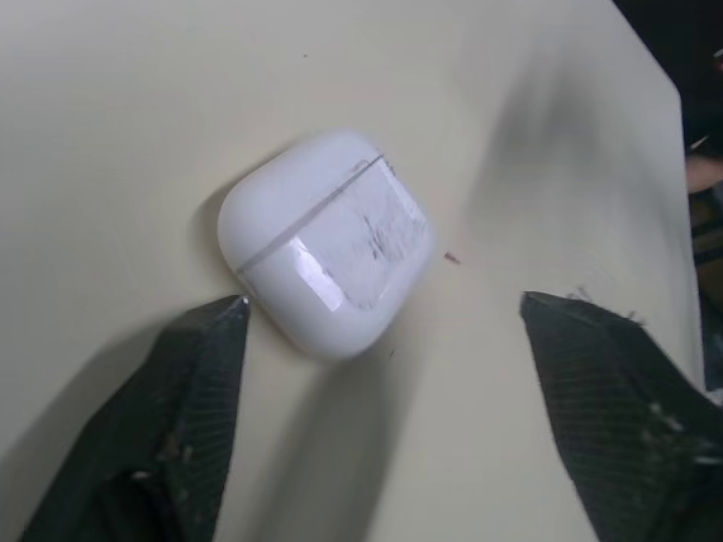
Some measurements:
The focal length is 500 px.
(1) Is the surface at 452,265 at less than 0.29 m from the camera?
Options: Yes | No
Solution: Yes
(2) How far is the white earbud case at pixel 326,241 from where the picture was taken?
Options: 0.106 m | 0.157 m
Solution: 0.106 m
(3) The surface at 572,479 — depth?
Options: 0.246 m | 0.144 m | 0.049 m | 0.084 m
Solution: 0.084 m
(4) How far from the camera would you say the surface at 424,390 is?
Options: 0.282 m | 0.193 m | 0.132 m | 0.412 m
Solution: 0.132 m
